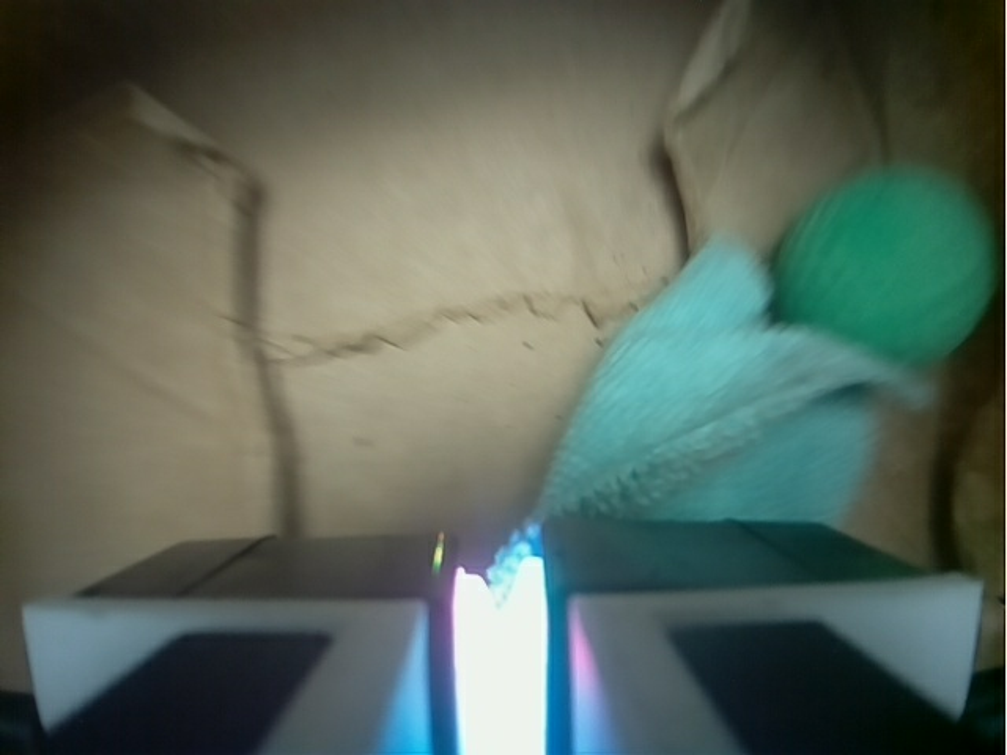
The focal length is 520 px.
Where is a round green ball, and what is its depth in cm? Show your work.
Location: (886, 266)
Opposite edges: (797, 223), (991, 293)
Apparent size = √((991 − 797)² + (293 − 223)²) = 206 px
Actual size ≈ 3.9 cm
Distance = focal length × actual size ÷ apparent size = 520 × 3.9 ÷ 206 = 9.8 cm
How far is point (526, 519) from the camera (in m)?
0.117
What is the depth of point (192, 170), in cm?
11.3
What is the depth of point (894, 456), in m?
0.118
